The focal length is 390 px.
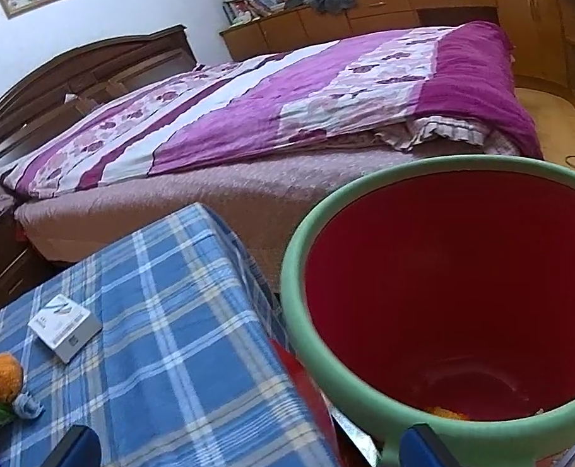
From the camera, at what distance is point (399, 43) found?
137.4cm

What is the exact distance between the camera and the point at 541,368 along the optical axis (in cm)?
31.6

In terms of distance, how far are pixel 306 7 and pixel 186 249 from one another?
3.036 metres

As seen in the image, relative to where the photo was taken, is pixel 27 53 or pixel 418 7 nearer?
pixel 27 53

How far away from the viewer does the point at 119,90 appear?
225.4 centimetres

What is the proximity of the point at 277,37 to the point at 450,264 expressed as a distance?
319.5 cm

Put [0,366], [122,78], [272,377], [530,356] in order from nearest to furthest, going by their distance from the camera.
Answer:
[272,377], [0,366], [530,356], [122,78]

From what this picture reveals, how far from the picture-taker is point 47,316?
0.322 m

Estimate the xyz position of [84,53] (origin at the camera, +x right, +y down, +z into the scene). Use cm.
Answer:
(-123.2, -124.2, 207.6)

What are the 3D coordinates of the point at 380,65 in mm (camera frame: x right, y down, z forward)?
(284, -517, 1073)

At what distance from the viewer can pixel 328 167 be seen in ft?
2.287

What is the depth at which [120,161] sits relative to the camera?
45.39 inches

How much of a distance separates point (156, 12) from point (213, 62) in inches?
28.15

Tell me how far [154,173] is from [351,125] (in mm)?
564

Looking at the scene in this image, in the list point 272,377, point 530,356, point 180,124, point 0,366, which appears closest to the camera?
point 272,377

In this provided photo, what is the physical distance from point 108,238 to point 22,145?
1162mm

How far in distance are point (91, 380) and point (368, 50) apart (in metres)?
1.508

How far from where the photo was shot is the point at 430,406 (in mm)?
362

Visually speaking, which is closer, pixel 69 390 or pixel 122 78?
pixel 69 390

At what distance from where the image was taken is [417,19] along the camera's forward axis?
2.424 m

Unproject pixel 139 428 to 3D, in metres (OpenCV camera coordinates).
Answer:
(-0.091, 0.117, 0.202)

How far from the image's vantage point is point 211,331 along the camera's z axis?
262mm
